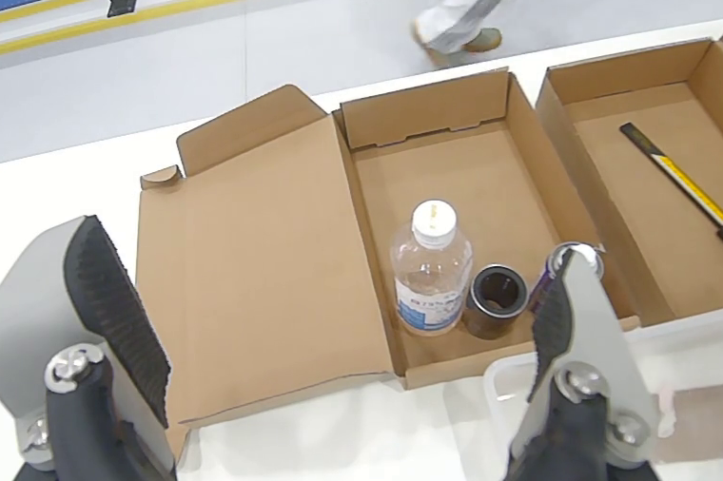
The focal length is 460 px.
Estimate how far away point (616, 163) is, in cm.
53.1
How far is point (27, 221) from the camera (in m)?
0.593
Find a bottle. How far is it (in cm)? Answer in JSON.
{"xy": [433, 254], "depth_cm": 33.5}
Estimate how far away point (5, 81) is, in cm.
205.4
